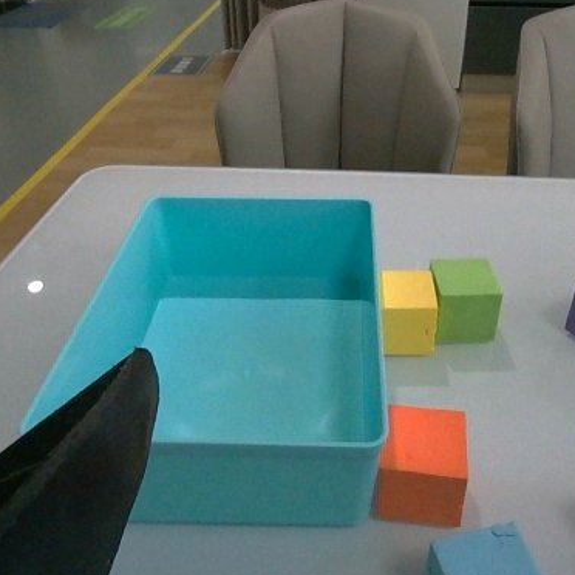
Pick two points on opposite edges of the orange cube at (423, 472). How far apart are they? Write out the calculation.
Actual size ~ 8.2 cm
Opposite edges: (418, 522), (430, 408)
Apparent size = sqrt((430 - 418)**2 + (522 - 408)**2) = 115 px
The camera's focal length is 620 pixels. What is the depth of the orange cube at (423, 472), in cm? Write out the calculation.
Depth = focal length * actual size / apparent size = 620 * 8.2 / 115 = 44.2 cm
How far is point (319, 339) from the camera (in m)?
0.623
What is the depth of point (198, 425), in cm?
52.7
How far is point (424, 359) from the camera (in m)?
0.605
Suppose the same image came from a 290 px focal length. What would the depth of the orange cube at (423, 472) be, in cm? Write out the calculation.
Depth = focal length * actual size / apparent size = 290 * 8.2 / 115 = 20.7 cm
